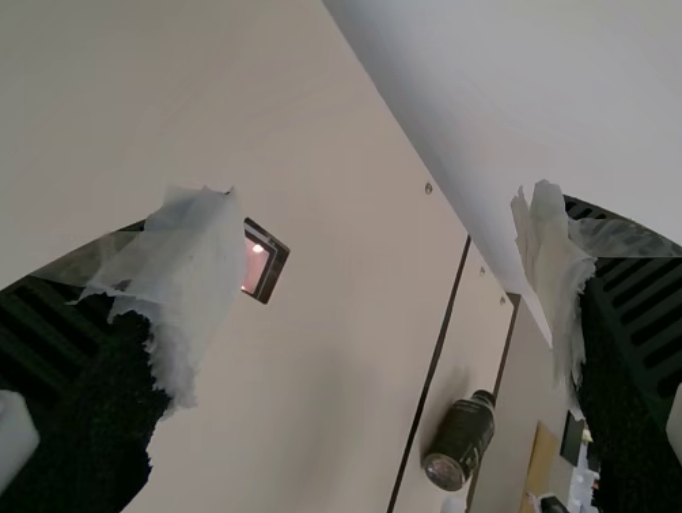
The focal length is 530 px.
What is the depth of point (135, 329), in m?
0.086
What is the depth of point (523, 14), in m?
0.480
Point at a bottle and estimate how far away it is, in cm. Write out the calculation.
Pixel: (458, 441)
Edge pixels: (438, 426), (486, 451)
Apparent size = sqrt((486 - 438)^2 + (451 - 426)^2) = 54 px
Actual size ≈ 7.9 cm
Distance = focal length * actual size / apparent size = 530 * 7.9 / 54 = 77.5 cm
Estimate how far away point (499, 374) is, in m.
1.035
